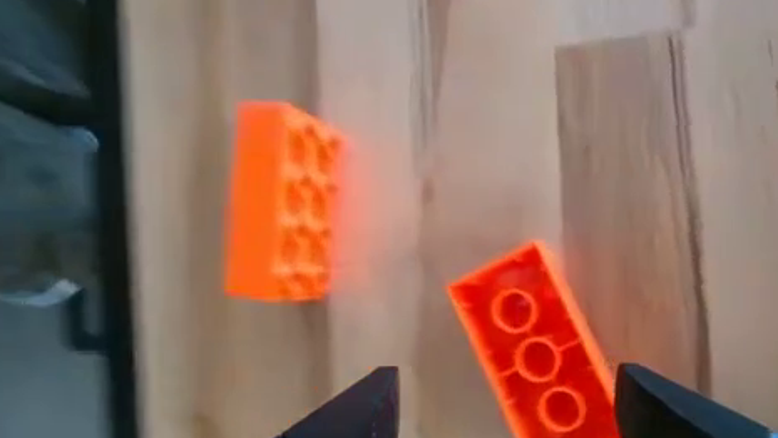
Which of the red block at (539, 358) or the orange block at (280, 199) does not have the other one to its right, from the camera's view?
the red block

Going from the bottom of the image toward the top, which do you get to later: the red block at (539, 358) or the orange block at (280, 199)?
the orange block

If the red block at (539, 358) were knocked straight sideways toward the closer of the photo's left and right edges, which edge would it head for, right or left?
right

